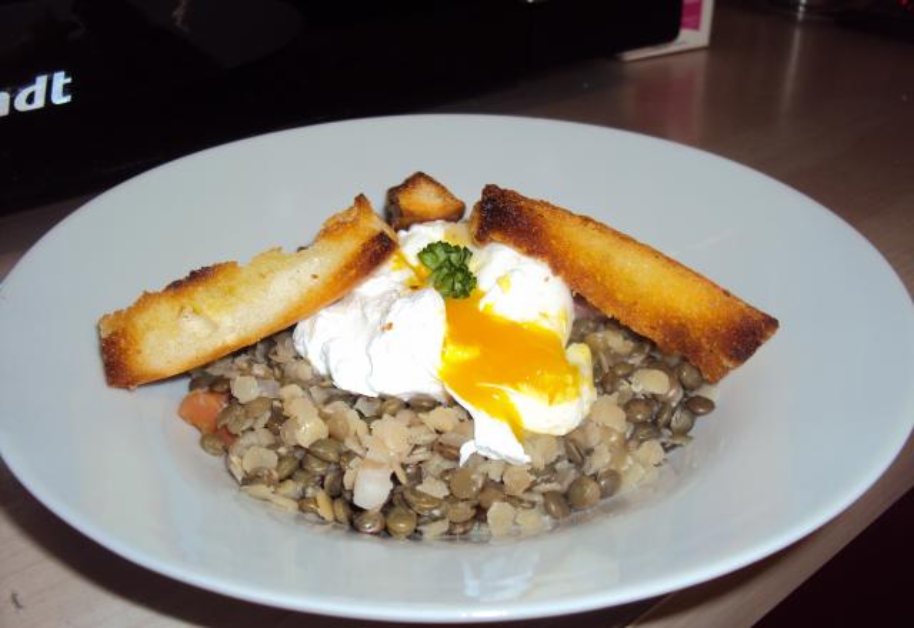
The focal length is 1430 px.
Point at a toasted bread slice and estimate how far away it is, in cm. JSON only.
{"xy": [627, 280], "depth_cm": 44.0}
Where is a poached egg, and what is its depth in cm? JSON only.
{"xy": [461, 341], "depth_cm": 42.4}
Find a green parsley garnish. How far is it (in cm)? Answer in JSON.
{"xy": [449, 269], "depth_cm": 43.5}
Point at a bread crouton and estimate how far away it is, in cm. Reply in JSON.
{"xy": [242, 301], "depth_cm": 42.2}
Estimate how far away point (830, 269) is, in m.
0.454
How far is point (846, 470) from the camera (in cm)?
36.9
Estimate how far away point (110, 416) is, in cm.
40.3
